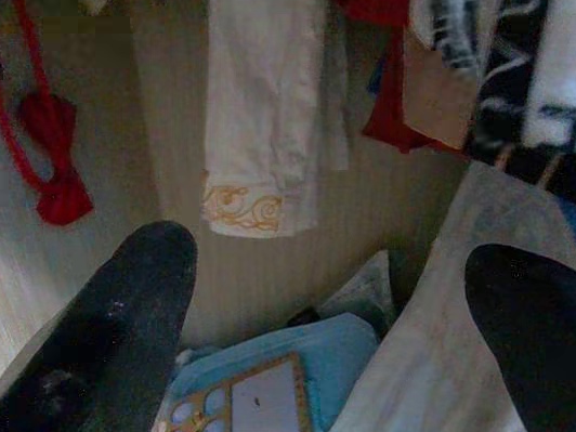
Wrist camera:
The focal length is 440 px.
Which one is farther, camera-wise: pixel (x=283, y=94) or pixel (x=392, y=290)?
Pixel (x=392, y=290)
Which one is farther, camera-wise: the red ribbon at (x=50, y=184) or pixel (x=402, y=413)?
Pixel (x=402, y=413)
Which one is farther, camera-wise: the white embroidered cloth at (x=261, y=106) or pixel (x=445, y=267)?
Pixel (x=445, y=267)
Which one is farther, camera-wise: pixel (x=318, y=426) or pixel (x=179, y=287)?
Pixel (x=318, y=426)
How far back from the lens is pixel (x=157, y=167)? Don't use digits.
Fifty-five centimetres
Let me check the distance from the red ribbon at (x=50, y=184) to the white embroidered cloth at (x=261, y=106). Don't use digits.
Seventeen centimetres
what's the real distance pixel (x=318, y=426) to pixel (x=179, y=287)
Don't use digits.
Forty-six centimetres
